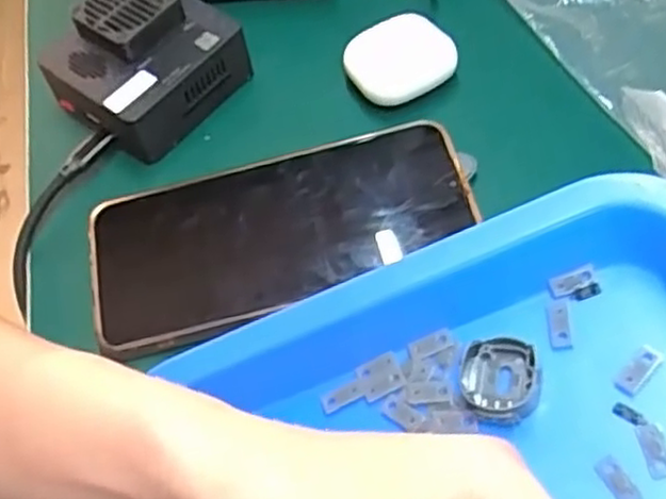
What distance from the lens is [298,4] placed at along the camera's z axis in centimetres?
42.8

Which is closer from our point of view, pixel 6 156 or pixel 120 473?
pixel 120 473

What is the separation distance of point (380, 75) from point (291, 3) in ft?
0.306

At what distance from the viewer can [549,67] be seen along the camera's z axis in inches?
15.01

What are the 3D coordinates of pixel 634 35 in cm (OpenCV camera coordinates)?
(15.4, -10.9, 39.1)

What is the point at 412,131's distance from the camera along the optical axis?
0.350 m

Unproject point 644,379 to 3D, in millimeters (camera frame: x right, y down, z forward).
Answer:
(99, 41, 243)

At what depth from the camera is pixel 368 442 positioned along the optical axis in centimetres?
20.4

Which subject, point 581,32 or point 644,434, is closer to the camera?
point 644,434

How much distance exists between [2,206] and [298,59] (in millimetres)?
1081

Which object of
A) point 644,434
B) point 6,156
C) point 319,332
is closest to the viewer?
point 644,434

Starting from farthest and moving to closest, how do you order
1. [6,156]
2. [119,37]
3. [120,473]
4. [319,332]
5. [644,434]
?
[6,156], [119,37], [319,332], [644,434], [120,473]

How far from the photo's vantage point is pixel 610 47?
387 mm

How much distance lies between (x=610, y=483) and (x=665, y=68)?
0.229m

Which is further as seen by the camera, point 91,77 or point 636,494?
point 91,77

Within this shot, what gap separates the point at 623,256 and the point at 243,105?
209 millimetres

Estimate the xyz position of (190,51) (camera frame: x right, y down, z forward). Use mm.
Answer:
(-68, -94, 368)

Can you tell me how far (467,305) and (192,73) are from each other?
18.2 centimetres

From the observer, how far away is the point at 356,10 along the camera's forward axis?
0.400 meters

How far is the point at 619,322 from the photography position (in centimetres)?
25.5

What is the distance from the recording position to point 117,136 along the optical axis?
37.4 cm

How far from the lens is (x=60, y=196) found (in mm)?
361

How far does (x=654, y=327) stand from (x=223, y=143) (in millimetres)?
221
